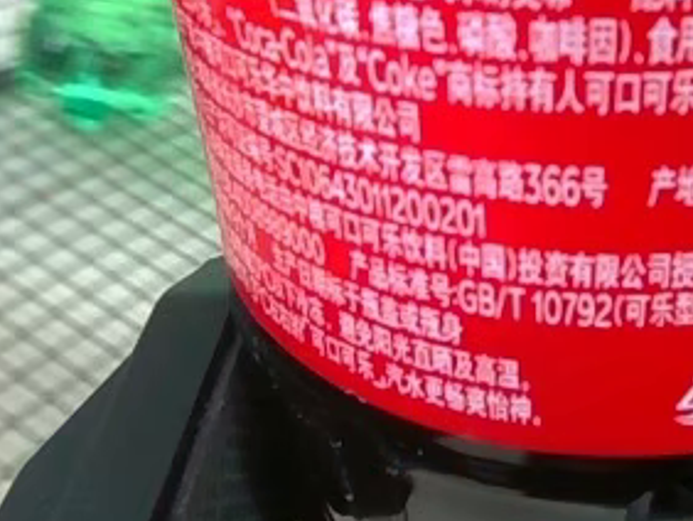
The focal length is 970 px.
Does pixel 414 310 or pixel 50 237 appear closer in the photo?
pixel 414 310

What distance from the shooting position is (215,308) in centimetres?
7.8

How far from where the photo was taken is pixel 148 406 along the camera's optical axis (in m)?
0.071

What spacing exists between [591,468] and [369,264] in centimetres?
1.8

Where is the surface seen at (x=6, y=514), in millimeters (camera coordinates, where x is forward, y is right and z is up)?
(66, -21, -16)

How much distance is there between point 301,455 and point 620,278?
0.031 m

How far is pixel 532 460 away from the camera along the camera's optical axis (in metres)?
0.059

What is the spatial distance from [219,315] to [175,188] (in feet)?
1.048

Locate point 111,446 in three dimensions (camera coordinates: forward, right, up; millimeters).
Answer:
(68, -15, -12)

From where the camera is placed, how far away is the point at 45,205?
36.9 centimetres

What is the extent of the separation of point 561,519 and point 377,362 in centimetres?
1.5

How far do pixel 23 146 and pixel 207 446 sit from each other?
1.136 feet

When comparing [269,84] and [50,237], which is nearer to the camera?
[269,84]

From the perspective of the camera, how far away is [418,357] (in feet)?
0.190

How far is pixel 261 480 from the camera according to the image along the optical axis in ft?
0.252

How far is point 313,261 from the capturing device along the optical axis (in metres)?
0.059

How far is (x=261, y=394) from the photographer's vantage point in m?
0.076

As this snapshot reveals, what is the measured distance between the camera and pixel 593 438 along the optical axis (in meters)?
0.057

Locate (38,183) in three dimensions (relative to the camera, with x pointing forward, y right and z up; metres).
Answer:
(0.377, -0.113, 0.030)
